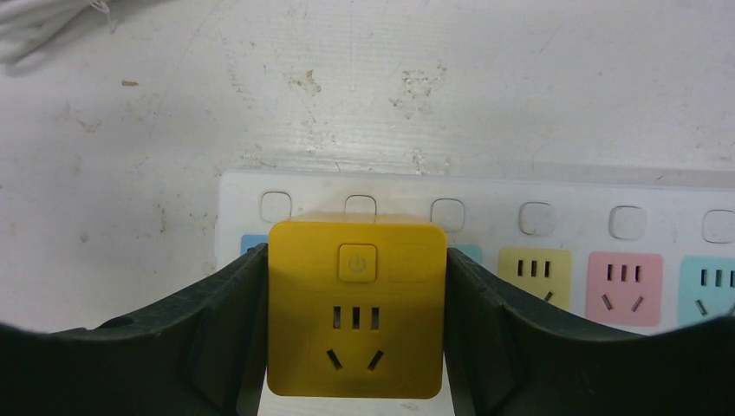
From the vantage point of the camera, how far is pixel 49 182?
261mm

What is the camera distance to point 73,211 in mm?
258

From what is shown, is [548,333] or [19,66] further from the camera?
[19,66]

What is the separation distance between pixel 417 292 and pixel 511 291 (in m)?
0.034

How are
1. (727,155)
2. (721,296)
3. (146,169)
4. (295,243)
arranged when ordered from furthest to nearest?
(146,169)
(727,155)
(721,296)
(295,243)

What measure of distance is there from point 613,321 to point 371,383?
0.128m

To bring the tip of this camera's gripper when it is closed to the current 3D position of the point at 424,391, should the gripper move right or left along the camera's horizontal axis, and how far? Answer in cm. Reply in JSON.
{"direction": "right", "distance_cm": 2.3}

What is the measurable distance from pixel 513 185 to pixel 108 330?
16.6cm

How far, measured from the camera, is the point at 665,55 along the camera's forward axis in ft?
0.672

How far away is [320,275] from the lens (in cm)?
12.2

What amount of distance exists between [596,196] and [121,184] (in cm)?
28.5

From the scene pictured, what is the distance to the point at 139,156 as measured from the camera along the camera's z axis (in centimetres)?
25.1

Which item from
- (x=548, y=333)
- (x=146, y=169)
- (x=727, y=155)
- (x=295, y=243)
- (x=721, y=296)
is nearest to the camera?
(x=548, y=333)

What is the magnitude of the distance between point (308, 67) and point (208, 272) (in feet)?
0.480

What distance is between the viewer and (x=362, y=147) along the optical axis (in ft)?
0.752

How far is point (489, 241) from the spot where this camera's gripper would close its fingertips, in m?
0.069

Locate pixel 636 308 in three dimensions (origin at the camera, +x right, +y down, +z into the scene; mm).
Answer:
(129, 48, 177)

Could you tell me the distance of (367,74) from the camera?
0.228 metres

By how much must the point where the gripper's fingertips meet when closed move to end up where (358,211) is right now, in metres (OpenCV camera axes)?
(0.000, -0.017, 0.032)

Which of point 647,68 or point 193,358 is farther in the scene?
point 647,68

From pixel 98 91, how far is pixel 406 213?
23.1 centimetres

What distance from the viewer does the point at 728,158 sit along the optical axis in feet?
0.659

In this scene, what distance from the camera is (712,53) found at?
0.201 metres

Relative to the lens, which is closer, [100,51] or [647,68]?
[647,68]

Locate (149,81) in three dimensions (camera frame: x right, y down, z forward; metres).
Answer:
(-0.144, -0.085, 0.249)

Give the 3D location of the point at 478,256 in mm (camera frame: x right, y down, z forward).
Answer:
(54, 24, 179)

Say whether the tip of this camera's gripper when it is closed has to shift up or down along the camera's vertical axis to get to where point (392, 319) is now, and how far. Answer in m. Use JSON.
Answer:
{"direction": "down", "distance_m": 0.018}
